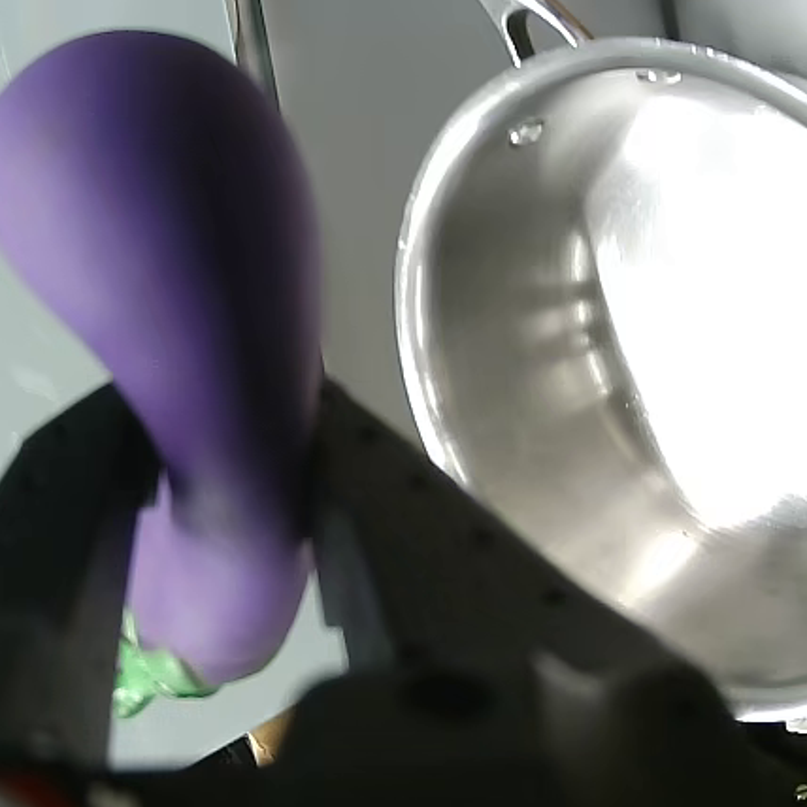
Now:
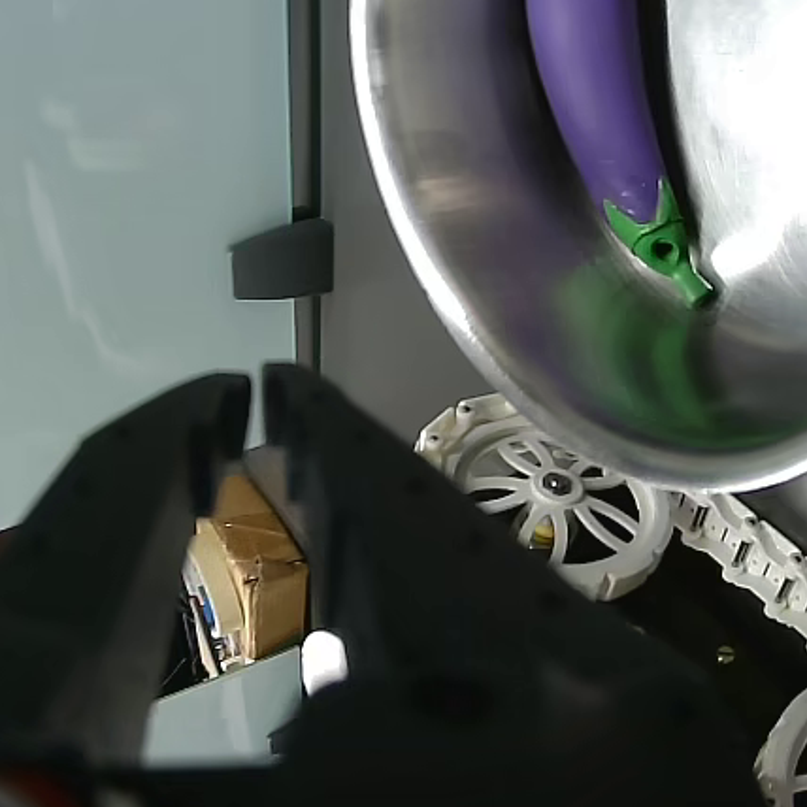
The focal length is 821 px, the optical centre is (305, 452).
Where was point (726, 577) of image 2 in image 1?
[790, 728]
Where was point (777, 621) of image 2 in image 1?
out of view
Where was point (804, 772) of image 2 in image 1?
out of view
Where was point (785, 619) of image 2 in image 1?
out of view
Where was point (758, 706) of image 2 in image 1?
out of view
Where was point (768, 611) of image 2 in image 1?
out of view
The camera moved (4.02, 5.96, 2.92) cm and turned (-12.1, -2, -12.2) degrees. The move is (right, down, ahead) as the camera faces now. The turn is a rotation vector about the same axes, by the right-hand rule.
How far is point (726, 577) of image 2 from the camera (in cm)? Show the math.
Same point in image 1: (790, 728)
Lens distortion: too large to triangulate
Estimated depth ≈ 29.5 cm
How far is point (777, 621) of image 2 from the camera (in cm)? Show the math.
Same point in image 1: out of view, so can't triangulate
Estimated depth ≈ 27.5 cm
